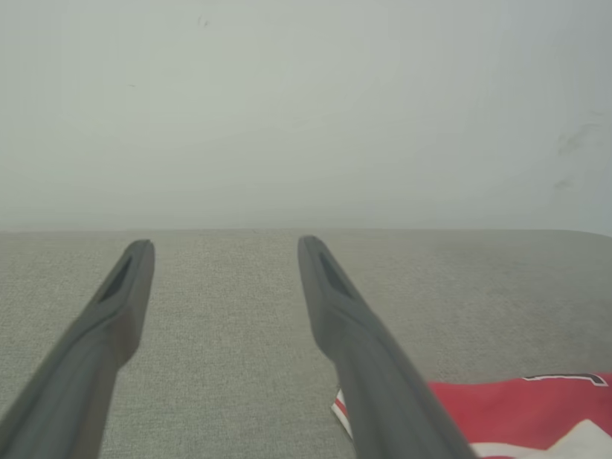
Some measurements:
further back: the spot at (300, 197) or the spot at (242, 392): The spot at (300, 197).
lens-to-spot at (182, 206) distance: 63.5 centimetres.
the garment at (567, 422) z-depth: 26.5 centimetres.
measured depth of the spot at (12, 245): 39.4 centimetres.
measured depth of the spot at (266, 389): 27.3 centimetres.
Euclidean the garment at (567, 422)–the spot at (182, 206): 56.6 centimetres.
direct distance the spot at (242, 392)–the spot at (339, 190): 49.2 centimetres.
